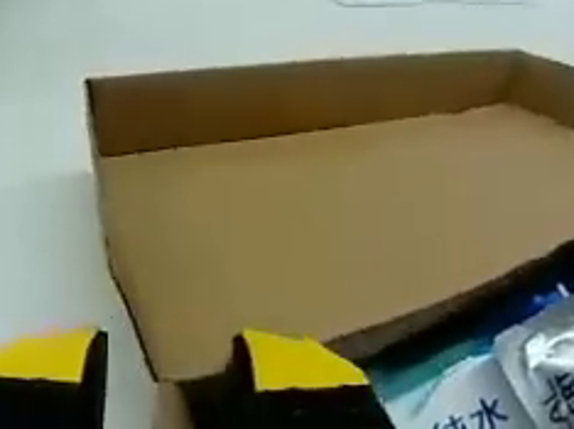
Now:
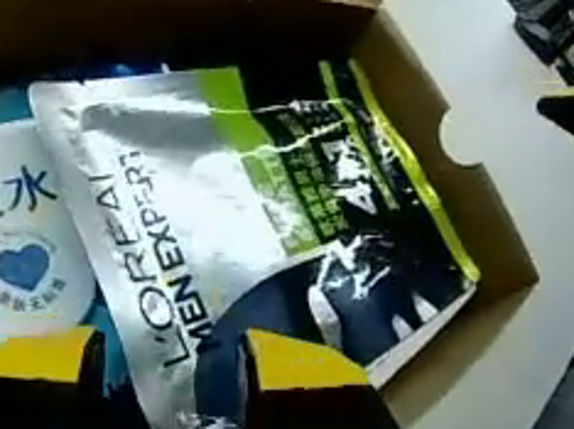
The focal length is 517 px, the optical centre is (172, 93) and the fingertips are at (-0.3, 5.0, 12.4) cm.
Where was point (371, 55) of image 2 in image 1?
out of view
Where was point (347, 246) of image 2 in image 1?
out of view
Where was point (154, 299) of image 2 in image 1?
out of view
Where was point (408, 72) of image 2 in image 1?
out of view
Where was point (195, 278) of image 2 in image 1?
out of view
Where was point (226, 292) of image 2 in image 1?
out of view
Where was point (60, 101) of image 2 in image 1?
[515, 347]
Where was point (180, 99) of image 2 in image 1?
out of view
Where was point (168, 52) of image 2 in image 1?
[560, 273]
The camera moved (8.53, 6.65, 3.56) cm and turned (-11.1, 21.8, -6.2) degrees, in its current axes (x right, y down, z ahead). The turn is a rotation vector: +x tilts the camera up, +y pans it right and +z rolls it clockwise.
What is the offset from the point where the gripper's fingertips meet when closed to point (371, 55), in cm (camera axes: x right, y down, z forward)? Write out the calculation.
In image 1: out of view, so can't triangulate
Depth ≈ 23.5 cm
Right of the camera ≈ 9.6 cm
Down from the camera ≈ -1.8 cm
Offset = (right, down, depth) - fingertips = (9.6, -1.8, 23.5) - (-0.3, 5.0, 12.4) = (9.9, -6.8, 11.1) cm
If I closed now, would that point be between the fingertips? no
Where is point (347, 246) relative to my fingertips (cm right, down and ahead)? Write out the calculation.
In image 1: out of view, so can't triangulate
Depth ≈ 16.5 cm
Right of the camera ≈ 6.0 cm
Down from the camera ≈ 5.2 cm
Offset = (right, down, depth) - fingertips = (6.0, 5.2, 16.5) - (-0.3, 5.0, 12.4) = (6.3, 0.2, 4.1) cm
If I closed now, would that point be between the fingertips? no
